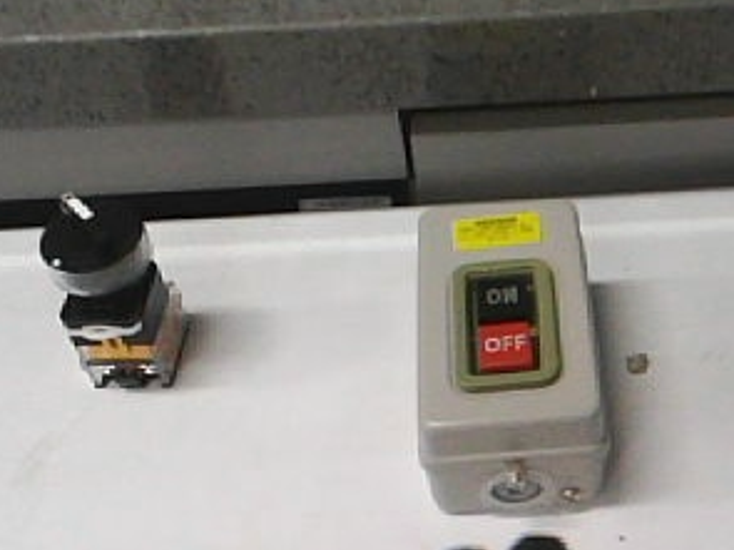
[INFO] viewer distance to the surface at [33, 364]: 18.7 inches.
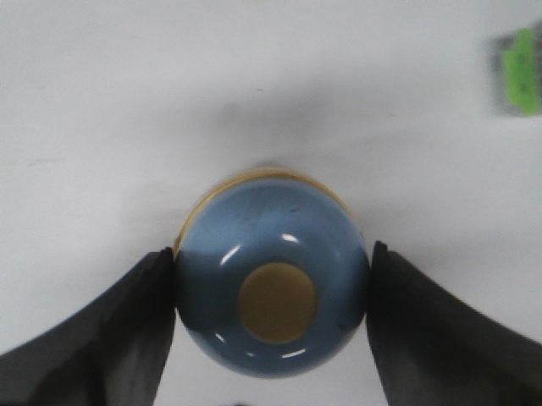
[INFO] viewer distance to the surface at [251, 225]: 4.2 inches.
